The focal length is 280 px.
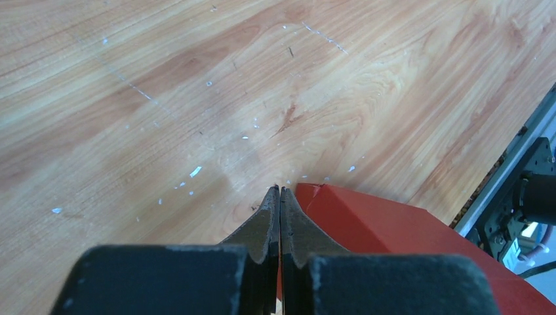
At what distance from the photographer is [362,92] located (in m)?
0.23

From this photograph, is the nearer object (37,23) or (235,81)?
(37,23)

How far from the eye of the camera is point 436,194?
29.3 cm

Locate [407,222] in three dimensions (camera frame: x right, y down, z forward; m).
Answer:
(0.086, 0.043, 0.195)

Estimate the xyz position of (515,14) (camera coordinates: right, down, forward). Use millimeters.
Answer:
(295, -185, 356)

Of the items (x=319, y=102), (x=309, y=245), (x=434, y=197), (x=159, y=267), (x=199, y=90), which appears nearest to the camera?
(x=159, y=267)

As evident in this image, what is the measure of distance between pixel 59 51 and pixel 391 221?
0.21m

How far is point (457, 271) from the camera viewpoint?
33mm

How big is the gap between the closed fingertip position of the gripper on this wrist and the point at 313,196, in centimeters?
4.7

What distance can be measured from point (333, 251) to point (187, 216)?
0.402ft

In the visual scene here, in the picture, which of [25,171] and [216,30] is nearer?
[25,171]

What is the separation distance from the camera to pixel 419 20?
267mm

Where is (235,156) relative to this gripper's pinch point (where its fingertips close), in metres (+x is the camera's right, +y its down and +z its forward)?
(-0.029, -0.020, 0.035)

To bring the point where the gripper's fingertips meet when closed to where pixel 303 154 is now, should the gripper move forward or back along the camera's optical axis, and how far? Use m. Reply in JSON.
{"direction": "forward", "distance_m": 0.060}

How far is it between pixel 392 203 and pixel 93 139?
0.21 meters

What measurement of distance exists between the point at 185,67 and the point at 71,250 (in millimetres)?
115

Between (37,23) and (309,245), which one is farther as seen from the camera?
(37,23)

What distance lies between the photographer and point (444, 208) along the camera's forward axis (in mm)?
302

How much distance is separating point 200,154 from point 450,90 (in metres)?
0.27

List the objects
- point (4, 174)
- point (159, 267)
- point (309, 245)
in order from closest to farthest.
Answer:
point (159, 267) → point (309, 245) → point (4, 174)

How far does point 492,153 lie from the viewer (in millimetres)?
347

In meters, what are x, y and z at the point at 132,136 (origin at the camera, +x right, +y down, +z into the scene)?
(-0.083, -0.013, 0.155)

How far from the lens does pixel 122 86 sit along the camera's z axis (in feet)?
0.49

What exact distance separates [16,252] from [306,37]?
20.9cm

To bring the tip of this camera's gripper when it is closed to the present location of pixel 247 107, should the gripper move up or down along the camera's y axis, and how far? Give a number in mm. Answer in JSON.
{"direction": "up", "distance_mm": 52}

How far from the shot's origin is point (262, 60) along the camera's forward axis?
0.19 metres

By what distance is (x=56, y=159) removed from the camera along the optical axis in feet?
0.46
